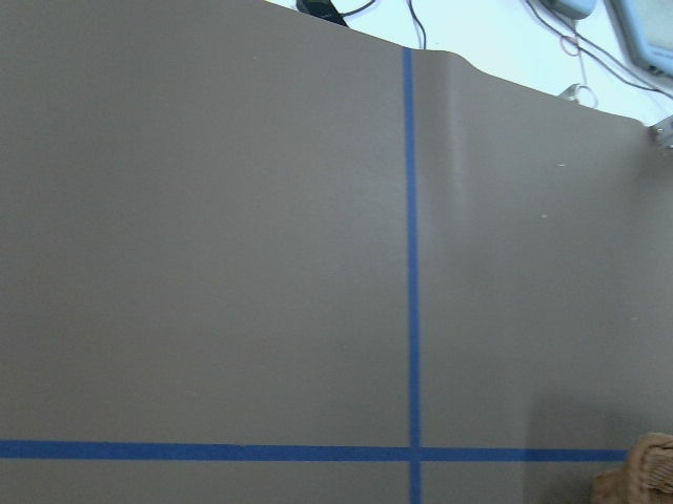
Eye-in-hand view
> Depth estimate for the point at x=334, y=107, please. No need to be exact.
18 inches
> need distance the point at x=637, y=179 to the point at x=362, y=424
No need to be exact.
18 inches
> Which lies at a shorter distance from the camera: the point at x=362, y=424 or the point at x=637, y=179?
The point at x=362, y=424
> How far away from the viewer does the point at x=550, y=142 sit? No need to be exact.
22 inches
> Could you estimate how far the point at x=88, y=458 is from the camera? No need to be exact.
12 inches
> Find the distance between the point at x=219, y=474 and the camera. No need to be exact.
13 inches
